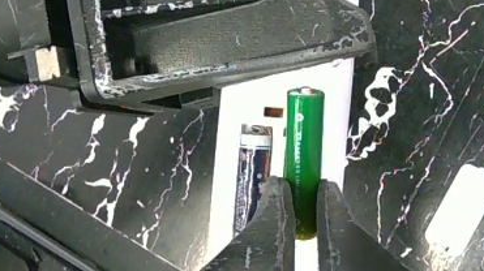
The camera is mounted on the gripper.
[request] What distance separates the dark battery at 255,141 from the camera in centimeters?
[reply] 16.7 centimeters
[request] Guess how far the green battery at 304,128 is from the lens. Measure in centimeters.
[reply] 14.0 centimeters
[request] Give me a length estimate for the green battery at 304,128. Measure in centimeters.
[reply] 4.2 centimeters
